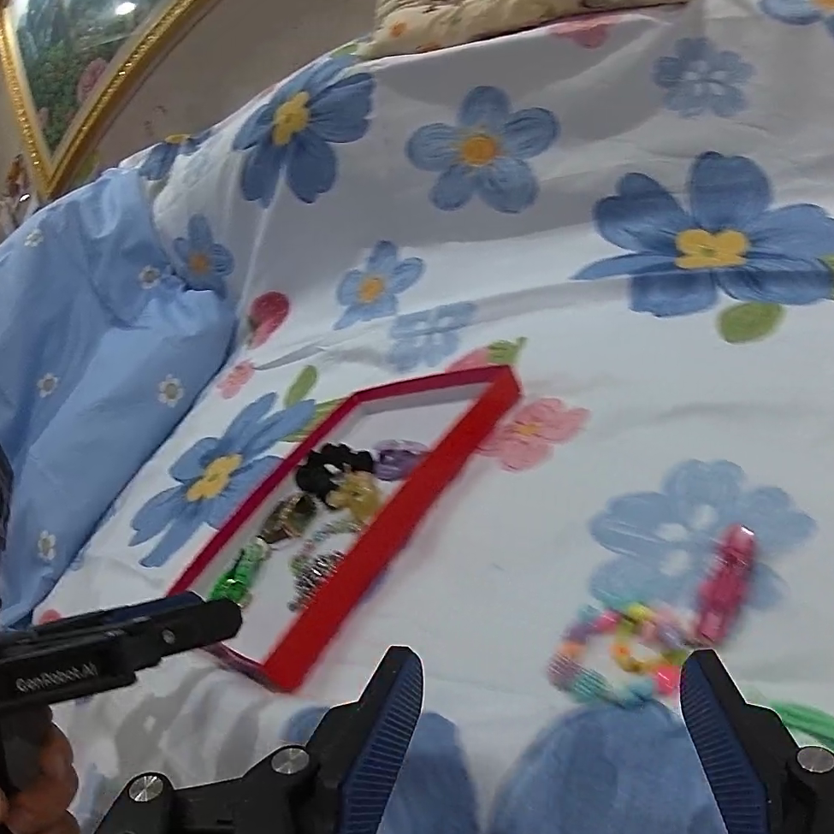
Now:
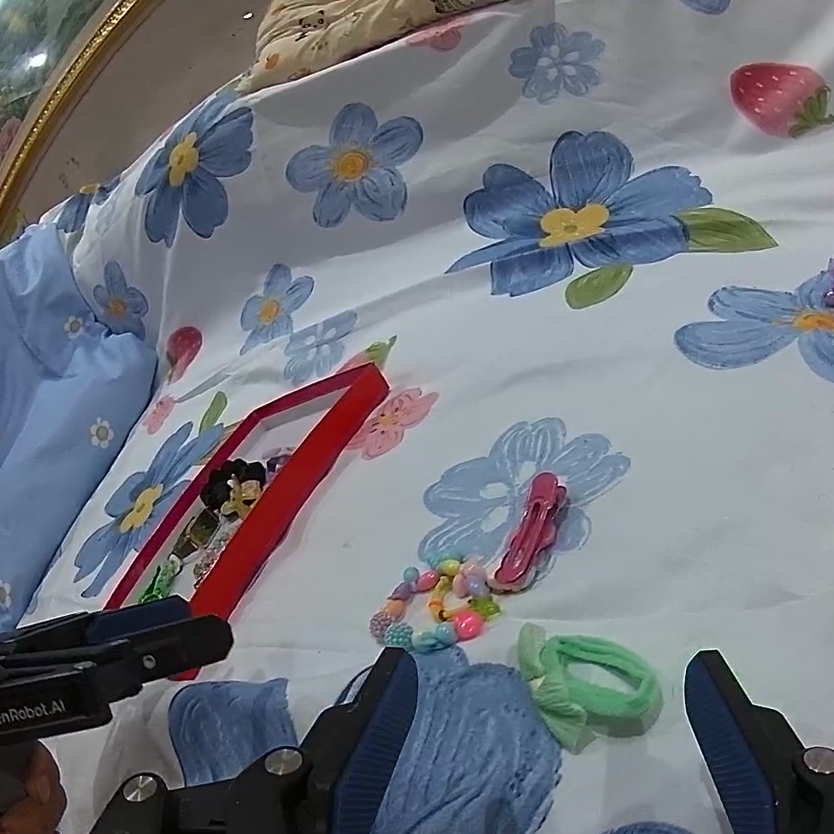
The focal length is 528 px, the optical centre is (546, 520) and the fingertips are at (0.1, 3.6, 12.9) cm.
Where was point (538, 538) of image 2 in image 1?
[732, 593]
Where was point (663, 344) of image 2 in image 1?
[832, 401]
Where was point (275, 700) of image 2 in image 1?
[440, 744]
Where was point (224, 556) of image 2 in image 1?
[341, 556]
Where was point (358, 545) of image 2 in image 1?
[513, 568]
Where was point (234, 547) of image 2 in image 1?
[358, 551]
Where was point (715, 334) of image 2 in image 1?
out of view
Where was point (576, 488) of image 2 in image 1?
[763, 544]
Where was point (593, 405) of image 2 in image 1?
[768, 454]
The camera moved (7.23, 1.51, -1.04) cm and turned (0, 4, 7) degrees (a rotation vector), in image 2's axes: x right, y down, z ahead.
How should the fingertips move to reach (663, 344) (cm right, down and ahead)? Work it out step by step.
Same point in image 1: (832, 401)
Lens distortion: too large to triangulate
Depth by eye ≈ 29.5 cm
Right of the camera ≈ 6.9 cm
Down from the camera ≈ -10.4 cm
From the fingertips = (right, down, depth) - fingertips = (6.9, -10.4, 29.5) - (0.1, 3.6, 12.9) = (6.8, -14.0, 16.6) cm
Is that point where the fingertips would close? no
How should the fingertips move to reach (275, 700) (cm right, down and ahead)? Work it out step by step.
Same point in image 1: (440, 744)
Lens distortion: too large to triangulate
Depth by eye ≈ 18.9 cm
Right of the camera ≈ -11.3 cm
Down from the camera ≈ 7.5 cm
From the fingertips = (right, down, depth) - fingertips = (-11.3, 7.5, 18.9) - (0.1, 3.6, 12.9) = (-11.4, 3.9, 6.0) cm
Is that point where the fingertips would close? no
